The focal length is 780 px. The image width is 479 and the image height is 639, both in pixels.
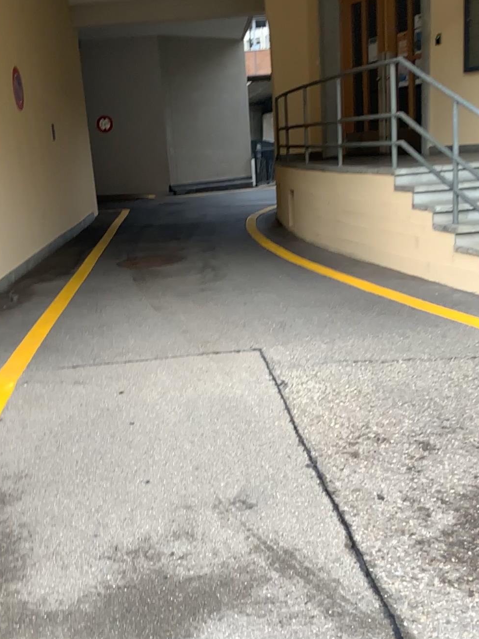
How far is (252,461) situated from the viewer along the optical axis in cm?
354

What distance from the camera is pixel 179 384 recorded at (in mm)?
4517

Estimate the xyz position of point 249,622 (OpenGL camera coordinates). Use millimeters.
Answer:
(30, -957, -2434)

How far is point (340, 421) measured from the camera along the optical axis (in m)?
3.88

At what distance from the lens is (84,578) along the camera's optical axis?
273 cm

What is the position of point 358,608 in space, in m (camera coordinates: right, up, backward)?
(0.38, -0.92, -2.46)

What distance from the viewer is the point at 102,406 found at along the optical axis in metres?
4.28

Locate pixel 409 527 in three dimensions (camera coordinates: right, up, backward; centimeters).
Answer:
(63, -77, -290)

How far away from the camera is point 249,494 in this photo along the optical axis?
3.25m

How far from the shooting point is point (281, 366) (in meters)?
4.69

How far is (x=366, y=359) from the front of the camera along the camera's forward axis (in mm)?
4718

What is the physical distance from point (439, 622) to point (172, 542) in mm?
1038

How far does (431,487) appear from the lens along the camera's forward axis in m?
3.19
